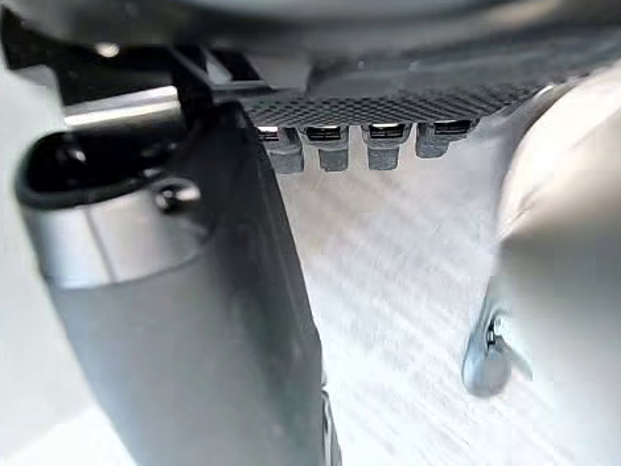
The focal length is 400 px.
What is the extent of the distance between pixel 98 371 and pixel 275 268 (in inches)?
1.05

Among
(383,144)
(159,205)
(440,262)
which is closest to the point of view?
(159,205)

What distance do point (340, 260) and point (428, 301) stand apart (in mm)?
144

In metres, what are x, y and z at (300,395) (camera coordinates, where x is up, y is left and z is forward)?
(-0.028, 0.002, 0.069)

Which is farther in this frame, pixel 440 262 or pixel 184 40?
pixel 440 262

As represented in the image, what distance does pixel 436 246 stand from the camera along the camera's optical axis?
556mm

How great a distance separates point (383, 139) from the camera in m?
0.125

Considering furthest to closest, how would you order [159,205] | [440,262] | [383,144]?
[440,262], [383,144], [159,205]

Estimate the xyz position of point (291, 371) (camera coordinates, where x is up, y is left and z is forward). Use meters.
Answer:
(-0.023, 0.003, 0.066)

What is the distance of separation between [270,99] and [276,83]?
12mm

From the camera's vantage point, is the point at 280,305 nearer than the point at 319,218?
Yes

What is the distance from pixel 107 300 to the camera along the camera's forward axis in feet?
0.160

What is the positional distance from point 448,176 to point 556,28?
1.709ft

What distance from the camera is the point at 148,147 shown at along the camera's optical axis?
55 millimetres

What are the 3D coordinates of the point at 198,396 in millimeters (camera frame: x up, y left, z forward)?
(-23, 15, 57)

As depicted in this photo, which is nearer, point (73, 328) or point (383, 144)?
point (73, 328)

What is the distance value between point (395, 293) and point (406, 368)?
11.9 centimetres

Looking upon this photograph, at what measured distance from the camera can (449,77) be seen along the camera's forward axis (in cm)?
5.7

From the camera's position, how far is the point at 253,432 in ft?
0.208

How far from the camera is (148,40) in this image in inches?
2.02

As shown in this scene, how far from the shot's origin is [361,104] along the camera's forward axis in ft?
0.275

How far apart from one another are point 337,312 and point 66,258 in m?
0.576

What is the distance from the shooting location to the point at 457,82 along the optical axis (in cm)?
5.8
